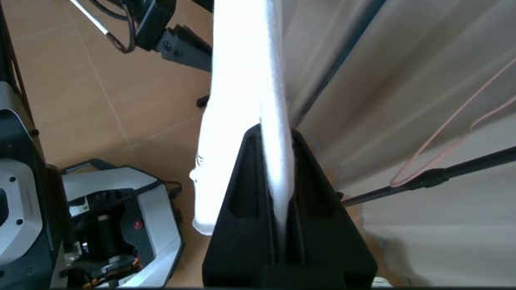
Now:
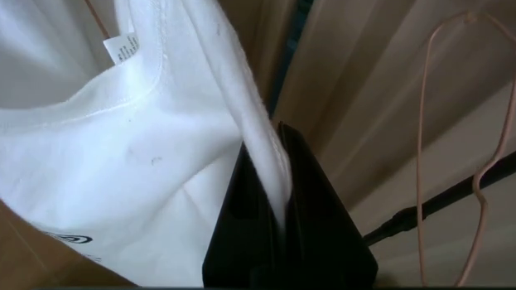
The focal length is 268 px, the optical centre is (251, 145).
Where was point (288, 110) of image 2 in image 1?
[364, 55]
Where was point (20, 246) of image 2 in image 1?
[111, 113]
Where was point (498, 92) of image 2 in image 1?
out of view
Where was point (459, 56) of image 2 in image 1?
out of view
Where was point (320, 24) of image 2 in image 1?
out of view
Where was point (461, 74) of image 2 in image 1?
out of view
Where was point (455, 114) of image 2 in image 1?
out of view
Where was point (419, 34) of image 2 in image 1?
out of view
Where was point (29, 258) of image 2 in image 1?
[116, 124]
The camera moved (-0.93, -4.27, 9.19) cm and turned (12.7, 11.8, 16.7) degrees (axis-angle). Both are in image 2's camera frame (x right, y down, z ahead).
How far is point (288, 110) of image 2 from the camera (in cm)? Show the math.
Match in image 1: (364, 55)
Lens distortion: small
Without the rotation = (364, 55) rotated by (-12.7, -11.8, -16.7) degrees = (281, 102)
Disparity in y = 102 - 110 = -8 px, too small to triangulate
Depth ≈ 83.5 cm
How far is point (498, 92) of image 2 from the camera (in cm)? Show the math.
Match in image 1: out of view, so can't triangulate
Depth ≈ 43.7 cm
